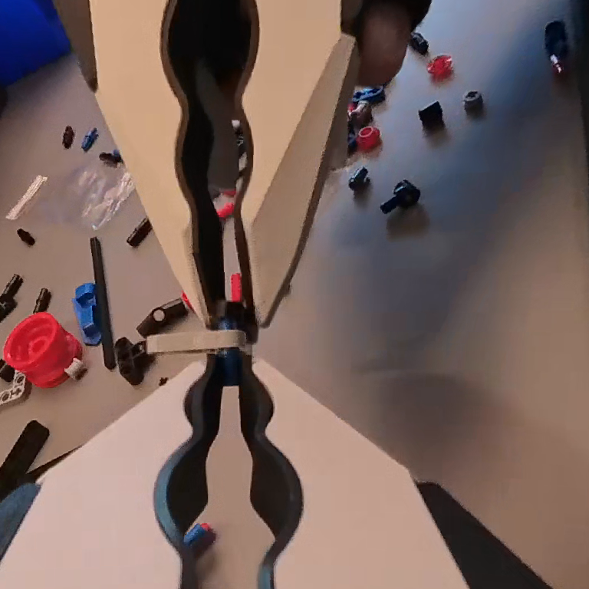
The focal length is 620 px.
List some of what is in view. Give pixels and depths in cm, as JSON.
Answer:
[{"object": "red wheel hub", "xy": [40, 350], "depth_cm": 28.0}, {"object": "short white beam", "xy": [195, 342], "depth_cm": 14.0}, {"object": "desk", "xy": [410, 330], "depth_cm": 23.1}]

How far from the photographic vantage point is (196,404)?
112 mm

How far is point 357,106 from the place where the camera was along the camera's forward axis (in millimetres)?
319

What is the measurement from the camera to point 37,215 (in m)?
0.38

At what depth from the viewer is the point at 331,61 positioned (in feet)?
0.48

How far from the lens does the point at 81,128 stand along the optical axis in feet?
1.41

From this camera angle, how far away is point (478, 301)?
9.02 inches

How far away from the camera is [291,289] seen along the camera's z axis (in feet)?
0.87

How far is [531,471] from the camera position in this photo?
18.2 cm
